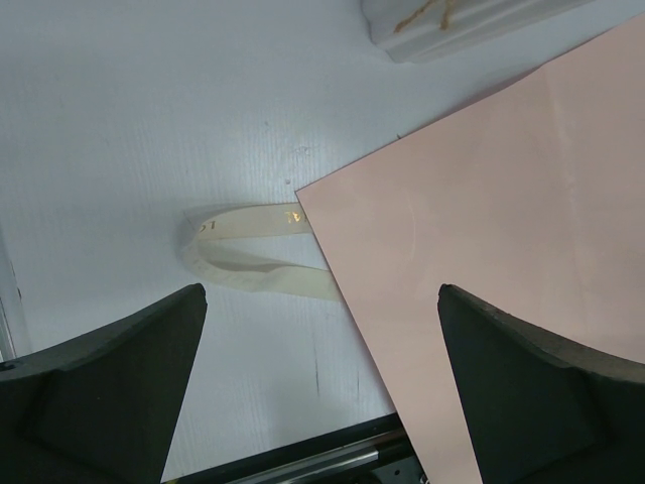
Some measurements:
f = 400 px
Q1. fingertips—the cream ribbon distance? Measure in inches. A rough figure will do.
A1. 7 inches

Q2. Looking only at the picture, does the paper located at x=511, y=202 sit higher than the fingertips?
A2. Yes

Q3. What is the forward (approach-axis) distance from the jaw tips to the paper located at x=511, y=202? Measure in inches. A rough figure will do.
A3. 8 inches

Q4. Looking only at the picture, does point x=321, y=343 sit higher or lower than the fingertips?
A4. Lower

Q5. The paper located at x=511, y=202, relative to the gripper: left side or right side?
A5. Right

